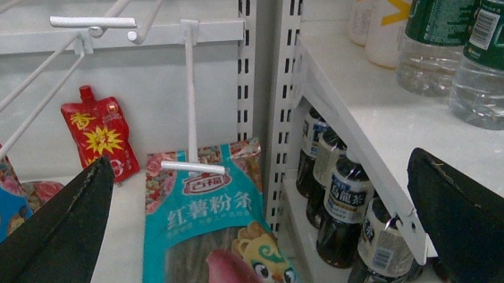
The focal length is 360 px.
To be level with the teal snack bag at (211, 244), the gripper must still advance 22.1cm.
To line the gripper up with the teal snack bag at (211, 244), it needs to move 2.7cm to the left.
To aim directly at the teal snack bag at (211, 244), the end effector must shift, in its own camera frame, down.
